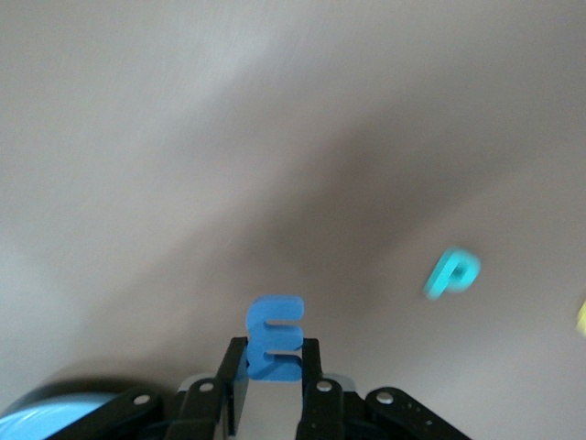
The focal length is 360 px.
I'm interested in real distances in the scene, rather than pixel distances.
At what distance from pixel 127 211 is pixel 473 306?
24.3cm

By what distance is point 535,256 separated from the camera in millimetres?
241

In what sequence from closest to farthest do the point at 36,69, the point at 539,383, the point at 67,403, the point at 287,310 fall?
the point at 287,310
the point at 36,69
the point at 67,403
the point at 539,383

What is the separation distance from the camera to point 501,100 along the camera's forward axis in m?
0.206

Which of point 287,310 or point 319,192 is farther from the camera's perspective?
point 319,192

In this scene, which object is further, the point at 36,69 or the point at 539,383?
the point at 539,383

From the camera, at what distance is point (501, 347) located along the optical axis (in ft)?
0.870

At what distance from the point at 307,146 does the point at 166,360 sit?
182mm

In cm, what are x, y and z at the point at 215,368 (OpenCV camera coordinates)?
(-5.9, 10.6, 25.9)

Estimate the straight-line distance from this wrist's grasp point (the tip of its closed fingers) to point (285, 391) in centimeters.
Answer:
12.4

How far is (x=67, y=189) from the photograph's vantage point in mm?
212

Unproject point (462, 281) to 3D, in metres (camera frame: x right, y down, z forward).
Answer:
(0.113, 0.039, 0.240)

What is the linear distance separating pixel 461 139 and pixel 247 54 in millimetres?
134

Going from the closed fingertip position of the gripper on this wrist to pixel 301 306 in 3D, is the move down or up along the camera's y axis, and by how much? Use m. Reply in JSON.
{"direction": "up", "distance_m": 0.026}

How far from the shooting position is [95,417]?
10.0 centimetres

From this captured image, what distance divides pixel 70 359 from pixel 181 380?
0.079 meters

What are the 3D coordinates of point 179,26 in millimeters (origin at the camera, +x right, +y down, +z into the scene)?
(-62, -105, 187)

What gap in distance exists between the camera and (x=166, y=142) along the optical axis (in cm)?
20.6

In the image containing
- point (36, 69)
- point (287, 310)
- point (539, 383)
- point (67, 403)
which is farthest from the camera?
point (539, 383)

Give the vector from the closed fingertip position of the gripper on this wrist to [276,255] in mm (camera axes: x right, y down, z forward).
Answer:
(-2, -42, 68)

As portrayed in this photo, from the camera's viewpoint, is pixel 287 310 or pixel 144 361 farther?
pixel 144 361

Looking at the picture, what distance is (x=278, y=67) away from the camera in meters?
0.195

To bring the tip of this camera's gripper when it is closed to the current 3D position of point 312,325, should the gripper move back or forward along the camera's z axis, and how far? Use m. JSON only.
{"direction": "forward", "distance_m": 0.087}

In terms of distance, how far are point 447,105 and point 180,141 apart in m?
0.157

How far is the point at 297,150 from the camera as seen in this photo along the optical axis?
211mm

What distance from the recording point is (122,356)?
252mm

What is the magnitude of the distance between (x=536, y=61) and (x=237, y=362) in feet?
0.738
